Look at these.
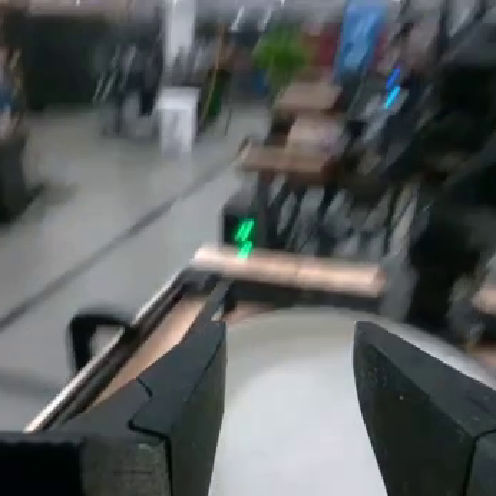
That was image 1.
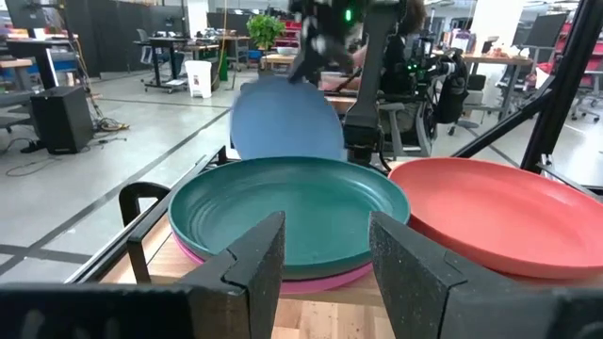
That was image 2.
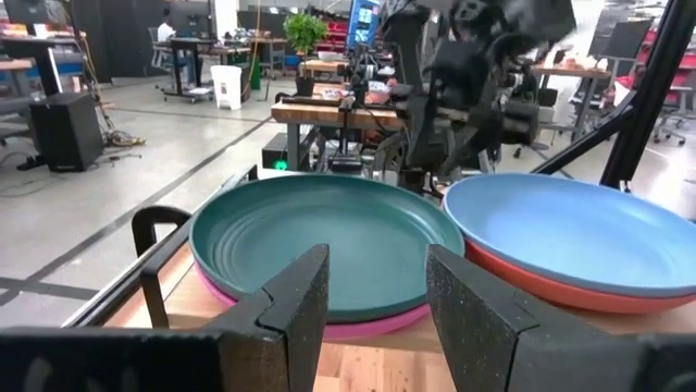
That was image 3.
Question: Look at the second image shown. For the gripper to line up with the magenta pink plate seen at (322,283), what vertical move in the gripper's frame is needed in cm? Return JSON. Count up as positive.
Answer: {"up_cm": -7.5}

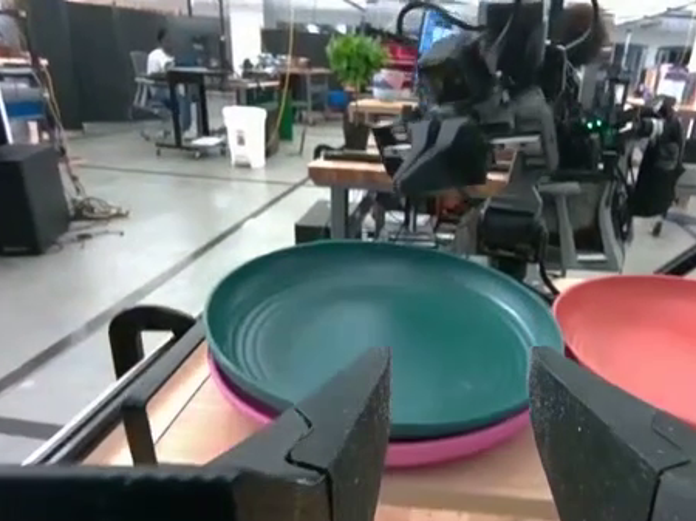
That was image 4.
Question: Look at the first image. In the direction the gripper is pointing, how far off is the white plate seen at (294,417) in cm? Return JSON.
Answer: {"result_cm": 13.2}

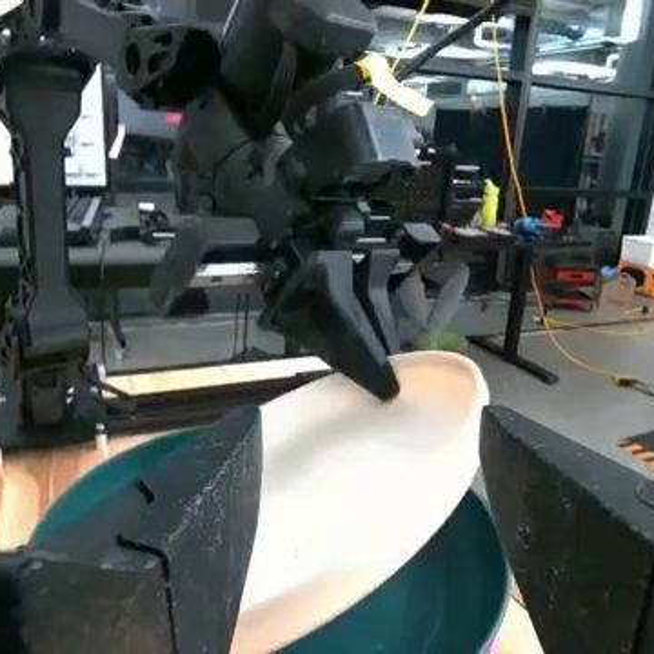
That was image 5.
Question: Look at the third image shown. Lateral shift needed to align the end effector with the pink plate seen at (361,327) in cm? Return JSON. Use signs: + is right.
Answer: {"right_cm": -0.4}

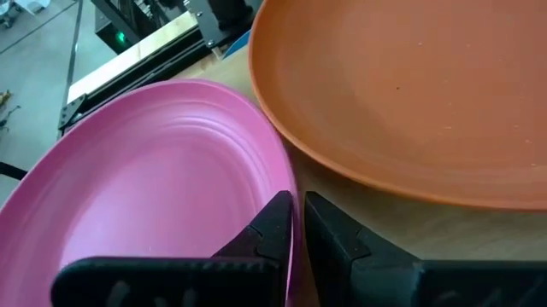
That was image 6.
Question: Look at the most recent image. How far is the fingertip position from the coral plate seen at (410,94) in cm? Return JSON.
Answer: {"result_cm": 7.6}

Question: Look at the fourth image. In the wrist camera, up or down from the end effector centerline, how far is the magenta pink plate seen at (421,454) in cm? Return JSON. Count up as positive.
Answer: {"up_cm": -8.8}

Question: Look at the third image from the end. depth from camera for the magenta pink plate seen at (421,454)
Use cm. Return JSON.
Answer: {"result_cm": 21.6}

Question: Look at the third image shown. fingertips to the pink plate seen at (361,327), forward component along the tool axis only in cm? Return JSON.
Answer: {"result_cm": 5.6}

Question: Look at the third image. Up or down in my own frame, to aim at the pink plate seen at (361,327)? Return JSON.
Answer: {"result": "down"}

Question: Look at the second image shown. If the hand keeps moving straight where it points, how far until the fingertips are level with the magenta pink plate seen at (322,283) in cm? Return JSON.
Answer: {"result_cm": 5.8}

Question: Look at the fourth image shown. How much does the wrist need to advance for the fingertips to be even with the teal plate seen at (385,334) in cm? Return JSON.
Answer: {"result_cm": 18.2}

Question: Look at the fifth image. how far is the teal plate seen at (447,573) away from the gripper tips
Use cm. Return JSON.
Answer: {"result_cm": 17.9}

